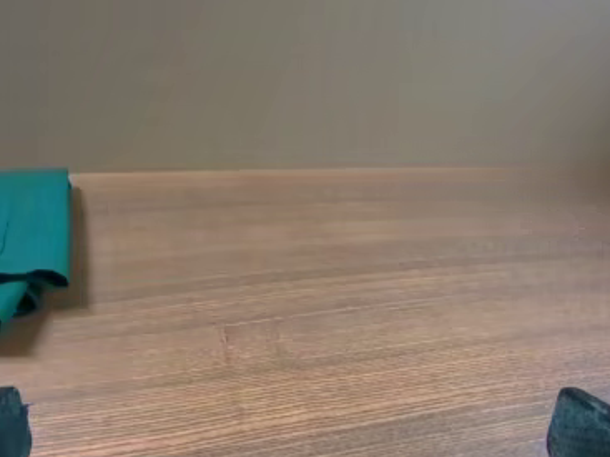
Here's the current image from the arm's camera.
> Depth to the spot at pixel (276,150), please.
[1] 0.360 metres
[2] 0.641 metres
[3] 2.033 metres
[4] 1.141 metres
2
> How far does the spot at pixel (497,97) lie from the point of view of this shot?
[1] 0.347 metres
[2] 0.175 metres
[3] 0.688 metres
3
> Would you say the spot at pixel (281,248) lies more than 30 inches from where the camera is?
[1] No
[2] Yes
1
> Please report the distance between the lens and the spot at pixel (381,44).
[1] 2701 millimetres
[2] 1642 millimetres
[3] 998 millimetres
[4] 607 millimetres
4
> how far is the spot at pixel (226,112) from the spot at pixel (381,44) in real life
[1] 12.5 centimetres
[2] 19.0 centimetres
2
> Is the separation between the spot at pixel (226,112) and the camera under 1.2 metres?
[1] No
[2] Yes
2
